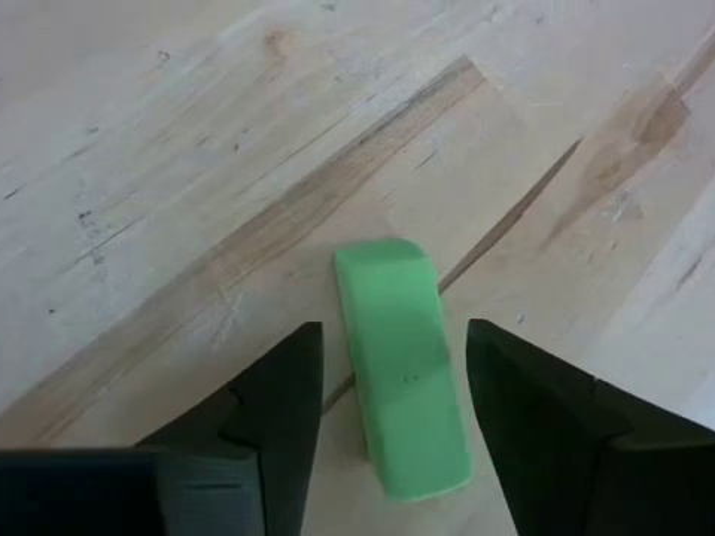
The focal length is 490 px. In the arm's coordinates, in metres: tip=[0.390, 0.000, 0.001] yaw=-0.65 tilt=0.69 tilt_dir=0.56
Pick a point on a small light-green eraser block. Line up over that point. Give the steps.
Small light-green eraser block: pixel (402, 371)
Spot straight below the gripper: (404, 345)
Offset right in the image ≈ -0.003 m
Offset up in the image ≈ -0.006 m
Image right, in the arm's axes = (cos(yaw), sin(yaw)) = (cos(-0.65), sin(-0.65)) = (0.796, -0.605)
Image up, in the arm's axes = (-sin(yaw), cos(yaw)) = (0.605, 0.796)
Move = offset right × image right + offset up × image up = -0.003 × (0.796, -0.605) + (-0.006) × (0.605, 0.796) = (-0.006, -0.003) m
Goal = tip + move = (0.390, 0.000) + (-0.006, -0.003) = (0.384, -0.003) m
Distance to move = √((-0.006)² + (-0.003)²) = 0.007 m
Already lined up (within 0.02 m)? 0.007 < 0.02, so yes
